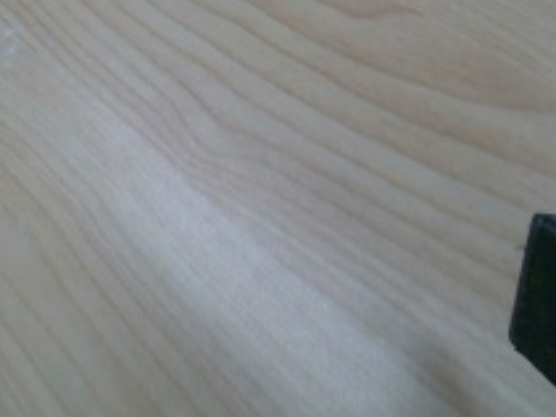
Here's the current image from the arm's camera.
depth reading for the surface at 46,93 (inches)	6.2
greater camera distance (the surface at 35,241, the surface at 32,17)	surface at 32,17
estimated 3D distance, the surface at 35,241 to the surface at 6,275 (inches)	0.4
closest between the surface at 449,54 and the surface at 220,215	surface at 220,215
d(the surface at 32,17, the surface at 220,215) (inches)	3.7
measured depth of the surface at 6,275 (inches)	5.1
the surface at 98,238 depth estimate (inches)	5.3
